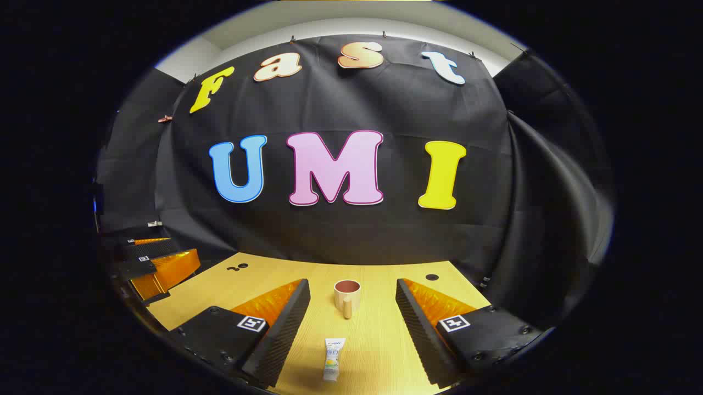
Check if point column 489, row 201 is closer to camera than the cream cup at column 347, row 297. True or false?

false

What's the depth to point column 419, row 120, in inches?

Looks like 22.4 in.

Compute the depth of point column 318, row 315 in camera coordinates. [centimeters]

Approximately 41.4 cm.

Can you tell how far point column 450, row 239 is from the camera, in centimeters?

68.2 cm or so.

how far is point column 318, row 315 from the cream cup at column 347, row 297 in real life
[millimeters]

About 122 mm.

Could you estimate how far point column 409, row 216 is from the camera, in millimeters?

I'd say 673 mm.

